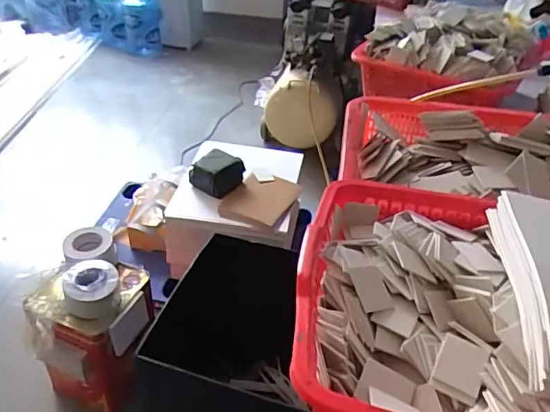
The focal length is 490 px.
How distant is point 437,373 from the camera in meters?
0.501

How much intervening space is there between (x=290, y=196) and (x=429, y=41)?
0.568 m

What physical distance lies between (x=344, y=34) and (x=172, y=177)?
3.411 ft

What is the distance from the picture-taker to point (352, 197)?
68.2 cm

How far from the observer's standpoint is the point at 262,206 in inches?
56.44

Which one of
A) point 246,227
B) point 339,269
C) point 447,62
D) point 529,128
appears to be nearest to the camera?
point 339,269

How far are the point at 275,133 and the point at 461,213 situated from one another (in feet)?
5.723

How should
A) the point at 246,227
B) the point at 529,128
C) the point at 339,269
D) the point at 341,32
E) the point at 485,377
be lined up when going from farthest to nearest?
the point at 341,32, the point at 246,227, the point at 529,128, the point at 339,269, the point at 485,377

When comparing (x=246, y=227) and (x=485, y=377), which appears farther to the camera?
(x=246, y=227)

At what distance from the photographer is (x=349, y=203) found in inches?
26.82

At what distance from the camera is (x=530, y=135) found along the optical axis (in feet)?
3.006

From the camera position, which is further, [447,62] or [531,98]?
[531,98]

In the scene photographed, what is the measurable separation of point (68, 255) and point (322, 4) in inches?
63.81

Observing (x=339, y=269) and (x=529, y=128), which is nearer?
(x=339, y=269)

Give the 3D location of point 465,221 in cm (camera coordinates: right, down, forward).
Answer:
(25.7, 2.1, 67.9)

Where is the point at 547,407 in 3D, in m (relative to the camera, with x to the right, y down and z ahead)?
(0.244, 0.181, 0.455)

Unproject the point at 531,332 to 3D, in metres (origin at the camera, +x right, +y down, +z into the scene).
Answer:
(0.234, 0.116, 0.463)

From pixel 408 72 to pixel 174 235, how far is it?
0.796 metres

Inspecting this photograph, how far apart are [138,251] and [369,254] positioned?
1176 millimetres

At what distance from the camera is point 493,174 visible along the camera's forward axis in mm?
835

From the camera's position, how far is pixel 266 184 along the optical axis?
1.503 m

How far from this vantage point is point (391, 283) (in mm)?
575

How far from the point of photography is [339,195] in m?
0.668
